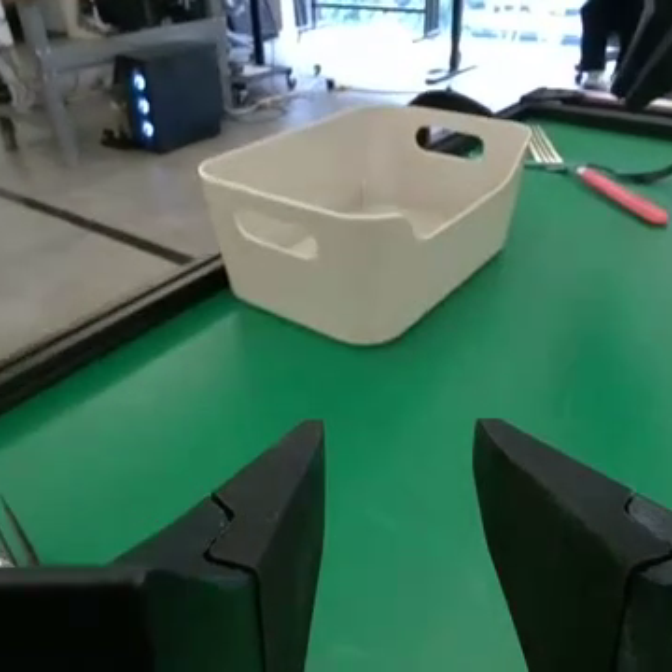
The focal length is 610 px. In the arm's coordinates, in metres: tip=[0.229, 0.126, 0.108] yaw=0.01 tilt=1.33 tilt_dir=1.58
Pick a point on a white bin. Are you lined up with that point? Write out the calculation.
White bin: pixel (361, 221)
Spot straight below the gripper: below the image
Error right in the image: about -0.001 m
Error up in the image: about 0.195 m
Image right, in the arm's axes = (cos(yaw), sin(yaw)) = (cos(0.01), sin(0.01)) = (1.000, 0.010)
Image up, in the arm's axes = (-sin(yaw), cos(yaw)) = (-0.010, 1.000)
Move = error right * image right + error up * image up = -0.001 * (1.000, 0.010) + 0.195 * (-0.010, 1.000) = (-0.003, 0.195) m
Target = tip + move = (0.229, 0.126) + (-0.003, 0.195) = (0.226, 0.321) m
Length of the move = sqrt((-0.003)^2 + 0.195^2) = 0.195 m
Lined up (within 0.02 m)? 0.195 >= 0.02, so no
